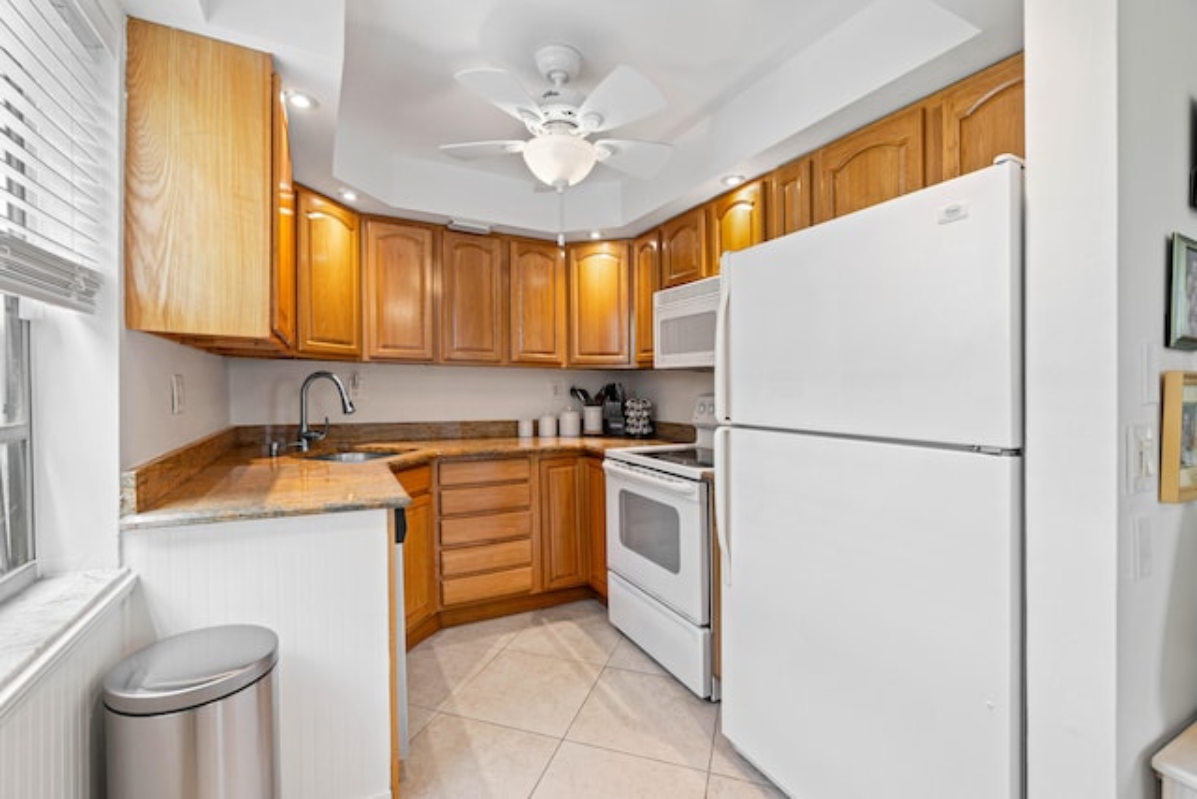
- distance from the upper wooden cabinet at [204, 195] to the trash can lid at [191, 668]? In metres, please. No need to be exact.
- About 1.2 m apart.
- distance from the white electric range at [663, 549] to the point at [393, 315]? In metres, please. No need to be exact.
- About 1.8 m apart.
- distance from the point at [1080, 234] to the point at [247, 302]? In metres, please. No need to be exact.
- About 2.0 m apart.
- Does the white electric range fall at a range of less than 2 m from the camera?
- nope
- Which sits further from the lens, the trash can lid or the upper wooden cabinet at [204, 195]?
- My answer is the upper wooden cabinet.
